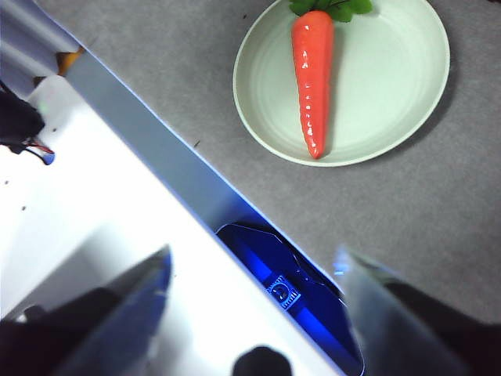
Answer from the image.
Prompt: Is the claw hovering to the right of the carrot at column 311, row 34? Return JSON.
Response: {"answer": false}

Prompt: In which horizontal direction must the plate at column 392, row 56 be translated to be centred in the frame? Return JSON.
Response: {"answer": "left"}

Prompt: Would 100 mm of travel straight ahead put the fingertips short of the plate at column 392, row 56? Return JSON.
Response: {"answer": true}

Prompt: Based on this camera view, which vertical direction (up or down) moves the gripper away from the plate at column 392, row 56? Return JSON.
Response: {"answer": "down"}

